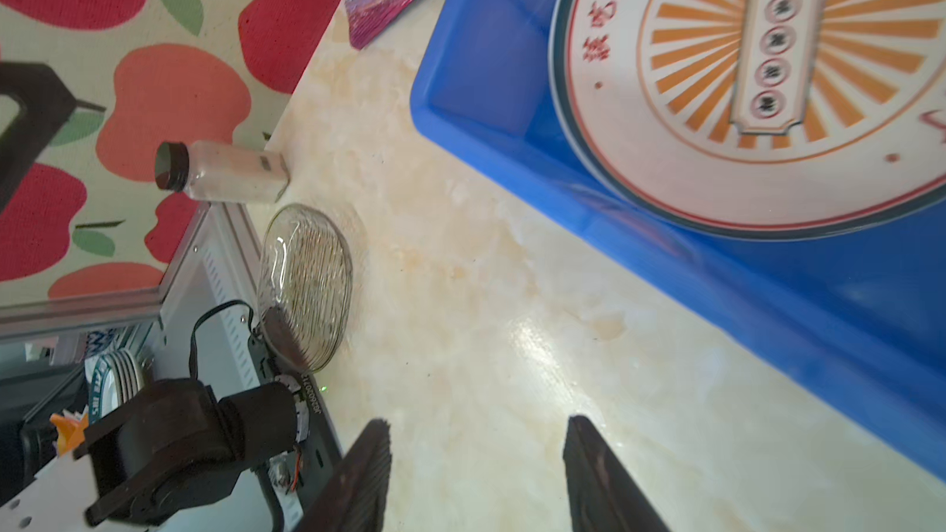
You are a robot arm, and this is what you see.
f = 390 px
Along the gripper's forward direction, how far do the fingertips have left to the glossy sunburst plate near [791, 48]? -> Still 11.5 centimetres.
how much distance between gripper fingers and the blue plastic bin near [888, 314] -> Distance is 18.8 centimetres.
can u tell if the glossy sunburst plate near [791, 48] is left or right of gripper -> Right, no doubt.
Say whether I should move up or down, in my camera's view, to point at the glossy sunburst plate near [791, 48]. -> Up, as the camera sees it.
